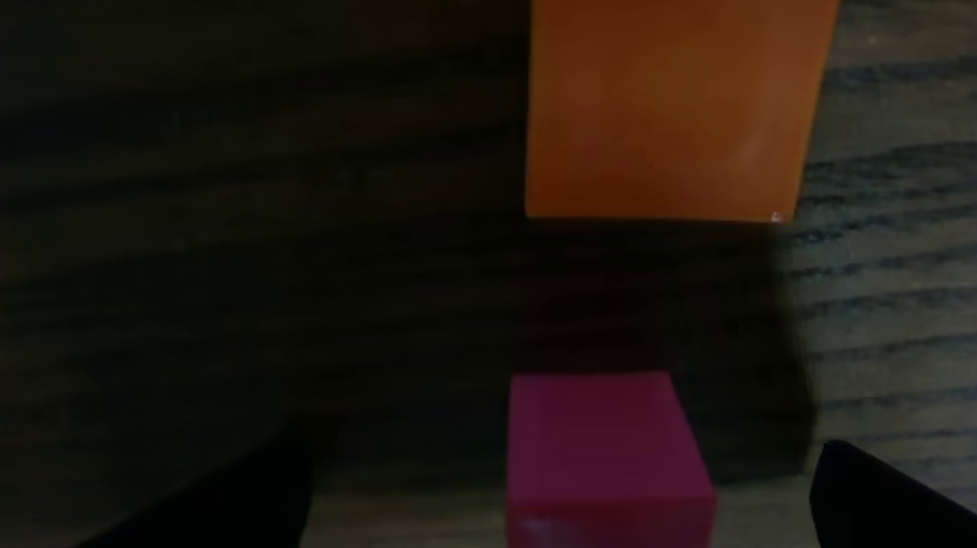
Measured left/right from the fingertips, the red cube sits 0.7 cm right.
